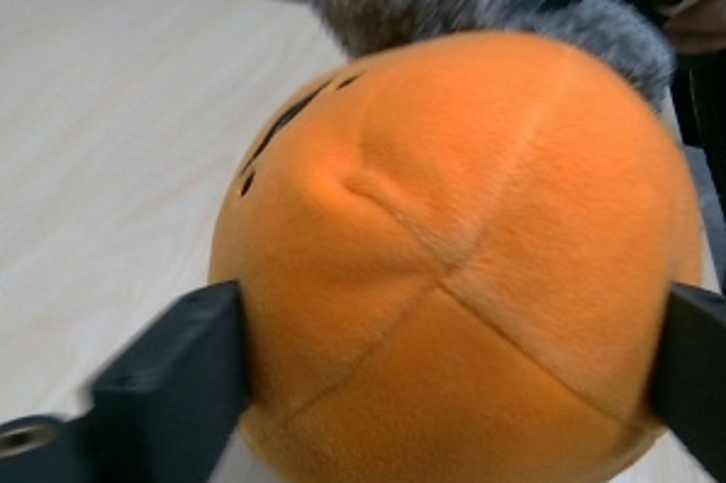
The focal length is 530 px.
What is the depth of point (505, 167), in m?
0.075
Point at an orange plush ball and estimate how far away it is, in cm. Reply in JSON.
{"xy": [456, 286], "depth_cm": 8.3}
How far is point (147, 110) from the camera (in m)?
0.288
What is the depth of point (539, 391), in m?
0.085
